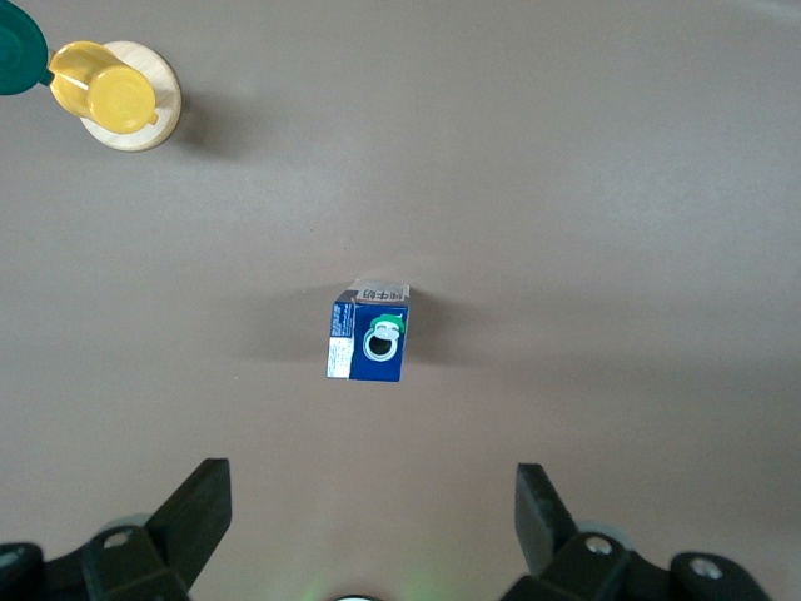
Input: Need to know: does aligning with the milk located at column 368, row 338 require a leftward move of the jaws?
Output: yes
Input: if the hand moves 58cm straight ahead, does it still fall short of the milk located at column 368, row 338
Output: no
